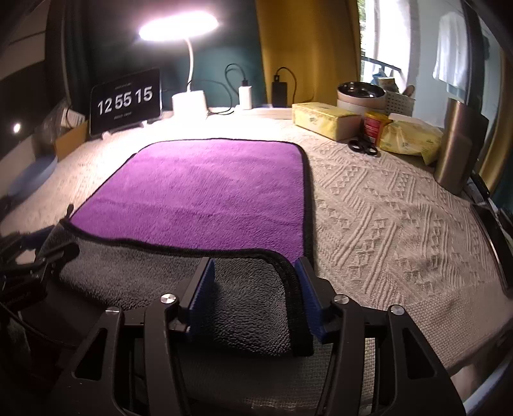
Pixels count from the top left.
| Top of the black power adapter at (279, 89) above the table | 92 millimeters |
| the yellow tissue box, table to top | 51 millimeters |
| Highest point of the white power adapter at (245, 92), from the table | 75 millimeters |
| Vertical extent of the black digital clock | 155 millimeters |
